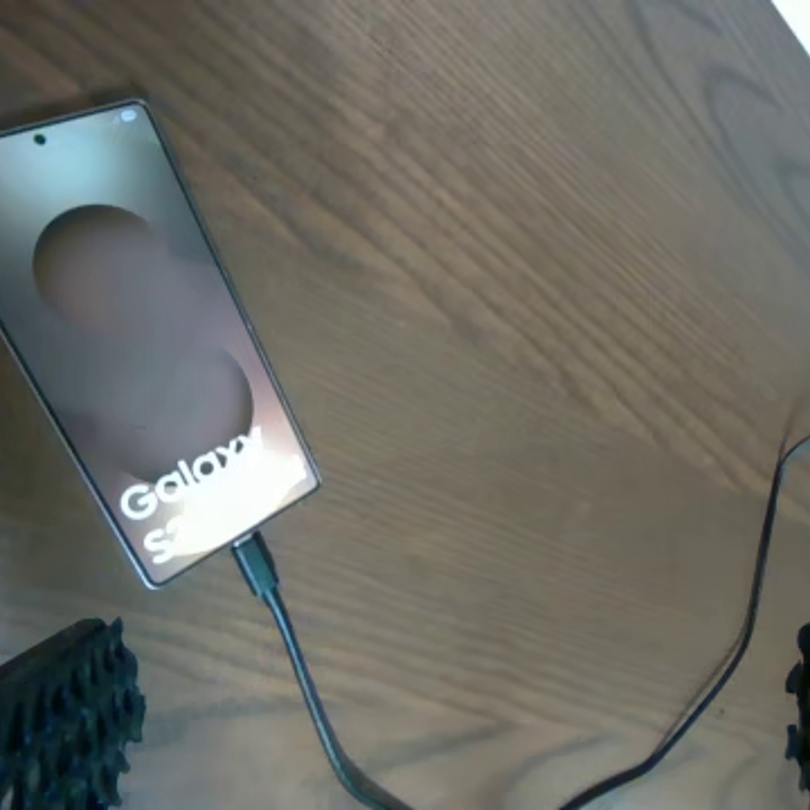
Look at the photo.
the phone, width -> 7.6cm.
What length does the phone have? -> 15.9cm.
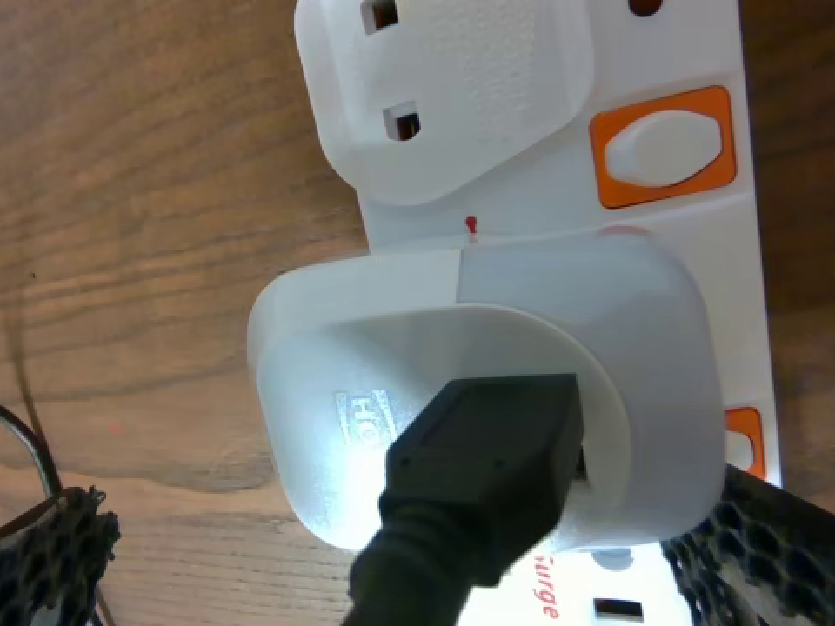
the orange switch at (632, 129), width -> 2.1cm.
